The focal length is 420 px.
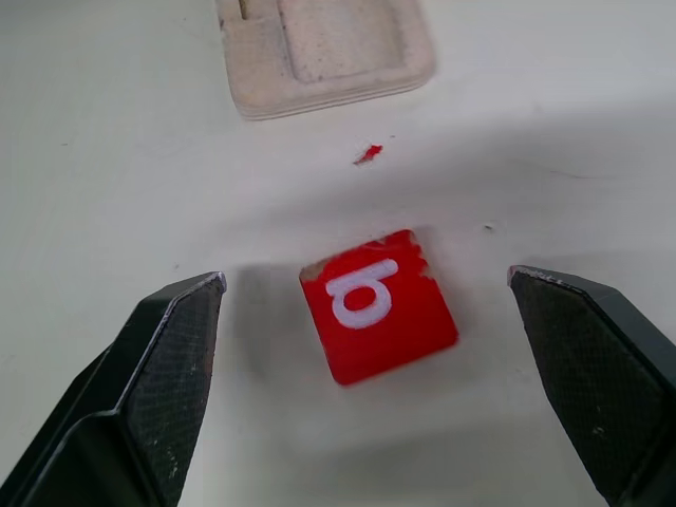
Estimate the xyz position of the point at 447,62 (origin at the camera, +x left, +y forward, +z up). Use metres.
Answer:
(-0.033, 0.122, 0.056)

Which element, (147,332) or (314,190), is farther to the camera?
(314,190)

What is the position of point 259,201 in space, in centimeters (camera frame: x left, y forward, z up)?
(2.0, 11.5, 1.4)

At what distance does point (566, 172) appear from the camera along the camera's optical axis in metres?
0.111

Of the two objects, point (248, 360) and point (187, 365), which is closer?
point (187, 365)

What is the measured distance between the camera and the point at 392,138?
117mm

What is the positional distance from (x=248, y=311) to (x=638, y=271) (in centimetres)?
9.7

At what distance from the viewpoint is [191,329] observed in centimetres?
7.8

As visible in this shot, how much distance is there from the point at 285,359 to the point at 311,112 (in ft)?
0.227

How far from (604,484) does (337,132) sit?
9.9 centimetres

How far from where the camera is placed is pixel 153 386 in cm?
6.3

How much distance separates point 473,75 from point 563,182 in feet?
0.131

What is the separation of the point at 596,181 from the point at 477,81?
0.140 ft

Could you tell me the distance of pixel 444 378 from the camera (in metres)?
0.096

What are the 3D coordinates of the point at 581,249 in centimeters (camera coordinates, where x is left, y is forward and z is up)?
(-6.2, 10.4, 0.1)

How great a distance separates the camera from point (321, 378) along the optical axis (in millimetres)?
99

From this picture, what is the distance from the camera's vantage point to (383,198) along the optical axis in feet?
0.368

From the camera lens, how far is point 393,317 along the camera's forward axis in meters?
0.099

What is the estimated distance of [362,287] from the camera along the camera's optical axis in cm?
10.2

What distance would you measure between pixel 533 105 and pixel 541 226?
0.037 metres

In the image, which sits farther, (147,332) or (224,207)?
(224,207)
